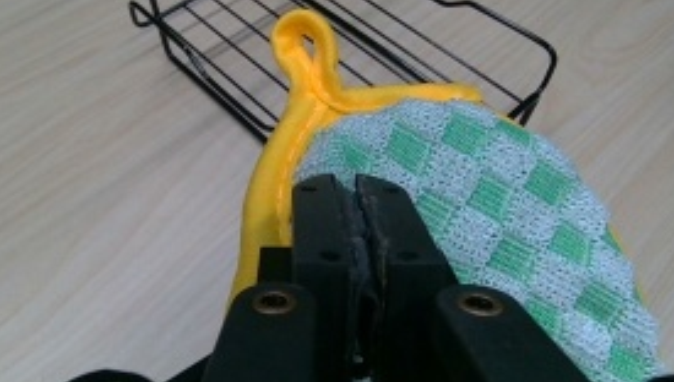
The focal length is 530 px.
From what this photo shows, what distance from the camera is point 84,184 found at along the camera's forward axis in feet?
0.946

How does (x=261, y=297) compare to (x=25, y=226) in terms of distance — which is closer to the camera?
(x=261, y=297)

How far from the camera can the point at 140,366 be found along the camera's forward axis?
240mm

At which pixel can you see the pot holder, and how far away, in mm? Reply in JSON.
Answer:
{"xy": [501, 194], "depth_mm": 136}

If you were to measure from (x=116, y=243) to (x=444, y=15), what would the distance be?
26.3 cm

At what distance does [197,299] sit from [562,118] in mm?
238

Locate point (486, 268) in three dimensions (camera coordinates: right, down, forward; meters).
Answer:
(0.034, 0.018, 0.125)

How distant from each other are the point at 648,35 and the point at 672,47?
0.67 inches

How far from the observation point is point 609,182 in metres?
0.308

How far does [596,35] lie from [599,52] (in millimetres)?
16

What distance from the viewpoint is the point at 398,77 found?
342 millimetres

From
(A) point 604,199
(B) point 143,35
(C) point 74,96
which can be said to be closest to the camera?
(A) point 604,199

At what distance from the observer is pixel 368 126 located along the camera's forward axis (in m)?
0.141

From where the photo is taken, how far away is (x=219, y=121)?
0.317 meters

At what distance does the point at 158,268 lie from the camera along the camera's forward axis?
0.266 m

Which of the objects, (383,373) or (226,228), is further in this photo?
(226,228)

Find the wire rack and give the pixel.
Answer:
(332, 11)

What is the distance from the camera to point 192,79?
0.332 meters

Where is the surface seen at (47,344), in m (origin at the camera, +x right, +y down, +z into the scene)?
(-0.138, 0.073, 0.242)
